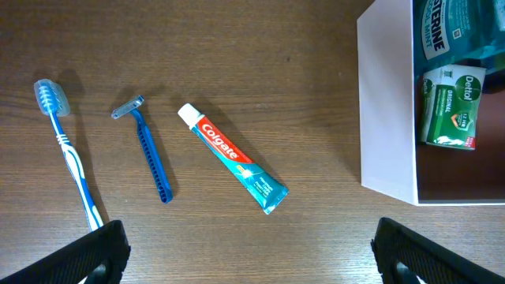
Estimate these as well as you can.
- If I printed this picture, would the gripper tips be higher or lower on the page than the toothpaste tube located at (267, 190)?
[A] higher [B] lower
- [B]
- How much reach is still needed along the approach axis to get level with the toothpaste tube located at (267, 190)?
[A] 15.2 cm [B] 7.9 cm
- [A]
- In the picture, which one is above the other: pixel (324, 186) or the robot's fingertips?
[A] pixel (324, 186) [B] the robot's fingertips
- [A]
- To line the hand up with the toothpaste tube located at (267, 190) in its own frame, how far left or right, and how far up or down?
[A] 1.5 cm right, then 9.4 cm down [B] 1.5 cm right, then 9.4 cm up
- [A]
